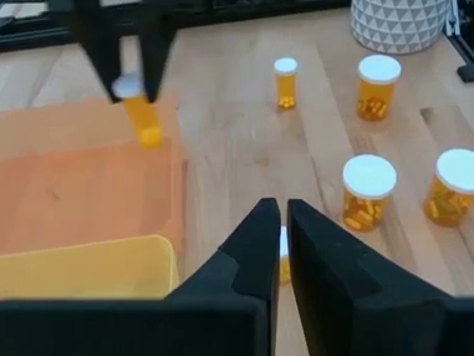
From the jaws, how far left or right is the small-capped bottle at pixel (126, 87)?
For the small-capped bottle at pixel (126, 87): 9.9 cm left.
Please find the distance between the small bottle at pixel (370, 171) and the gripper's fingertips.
Looks like 25.6 cm.
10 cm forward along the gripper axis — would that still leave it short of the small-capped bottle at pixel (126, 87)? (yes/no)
yes
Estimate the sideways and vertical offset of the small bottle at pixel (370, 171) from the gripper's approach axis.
The alignment correction needed for the small bottle at pixel (370, 171) in the tool frame is 9.5 cm right and 8.2 cm down.
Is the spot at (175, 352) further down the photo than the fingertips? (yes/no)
Yes.
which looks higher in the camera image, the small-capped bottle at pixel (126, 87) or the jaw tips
The small-capped bottle at pixel (126, 87) is higher in the camera image.
